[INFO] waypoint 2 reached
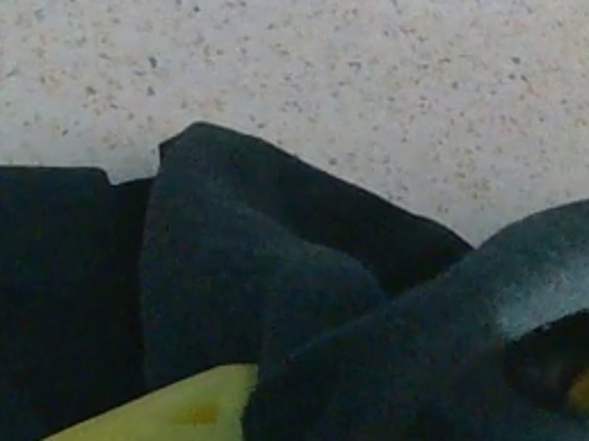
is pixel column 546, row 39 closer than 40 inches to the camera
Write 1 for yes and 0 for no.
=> 1
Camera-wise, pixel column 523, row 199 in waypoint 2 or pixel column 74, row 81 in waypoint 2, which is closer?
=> pixel column 74, row 81 in waypoint 2
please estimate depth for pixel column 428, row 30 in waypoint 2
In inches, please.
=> ~15.1 inches
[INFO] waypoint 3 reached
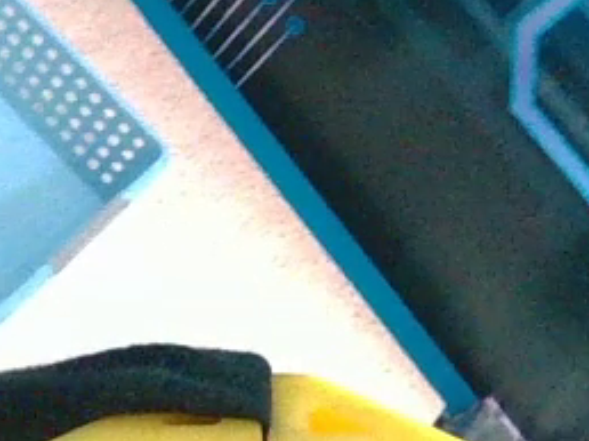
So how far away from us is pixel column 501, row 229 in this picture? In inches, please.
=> ~30.0 inches
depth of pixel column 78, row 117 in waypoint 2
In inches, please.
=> ~12.2 inches
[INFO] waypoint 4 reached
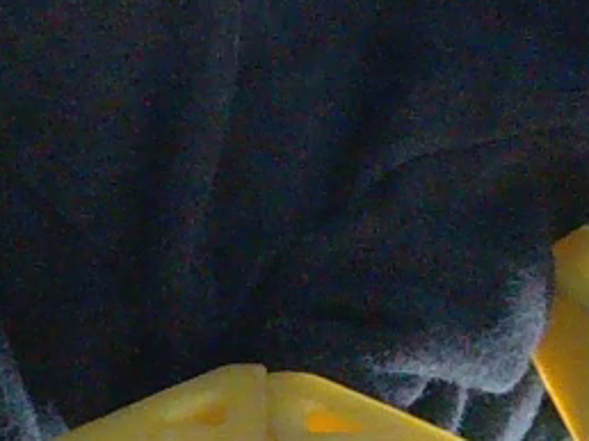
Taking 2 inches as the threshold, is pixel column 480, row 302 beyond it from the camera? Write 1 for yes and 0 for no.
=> 1
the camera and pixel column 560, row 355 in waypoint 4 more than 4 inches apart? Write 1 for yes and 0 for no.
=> 1
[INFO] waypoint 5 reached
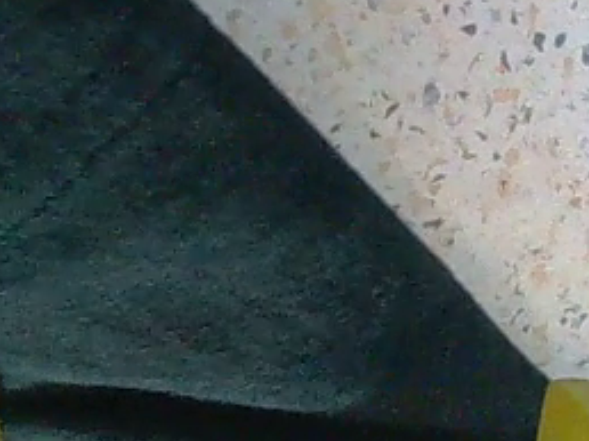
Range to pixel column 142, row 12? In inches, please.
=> ~3.7 inches
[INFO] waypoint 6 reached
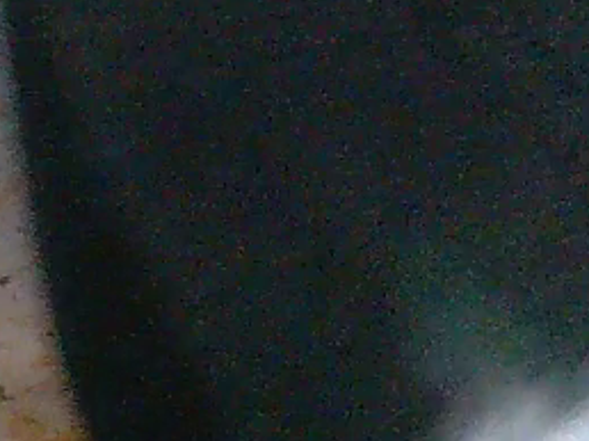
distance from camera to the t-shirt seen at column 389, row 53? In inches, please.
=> ~3.5 inches
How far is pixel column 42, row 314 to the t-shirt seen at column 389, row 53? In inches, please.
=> ~1.7 inches
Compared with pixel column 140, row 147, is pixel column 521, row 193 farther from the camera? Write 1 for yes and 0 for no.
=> 1
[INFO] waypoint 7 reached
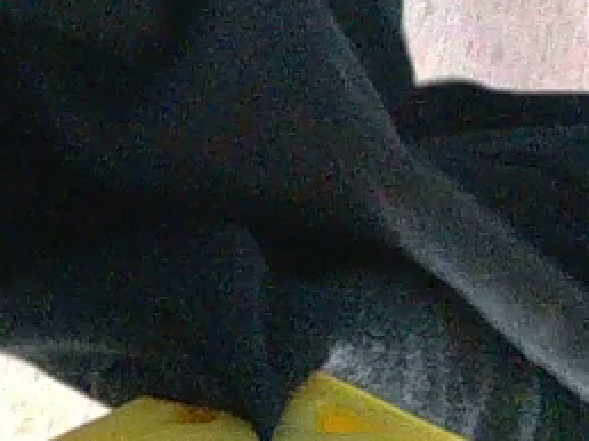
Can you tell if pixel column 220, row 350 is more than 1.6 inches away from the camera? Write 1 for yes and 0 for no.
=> 1
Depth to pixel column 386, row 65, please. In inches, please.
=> ~11.4 inches
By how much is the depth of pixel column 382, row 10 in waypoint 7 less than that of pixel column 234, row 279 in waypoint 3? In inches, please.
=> 17.0 inches
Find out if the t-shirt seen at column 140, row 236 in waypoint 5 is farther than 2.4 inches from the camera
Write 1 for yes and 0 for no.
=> 1
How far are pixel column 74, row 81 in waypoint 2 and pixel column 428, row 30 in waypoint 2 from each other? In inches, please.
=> ~6.2 inches
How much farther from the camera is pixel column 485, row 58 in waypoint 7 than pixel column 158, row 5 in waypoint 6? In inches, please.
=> 10.2 inches
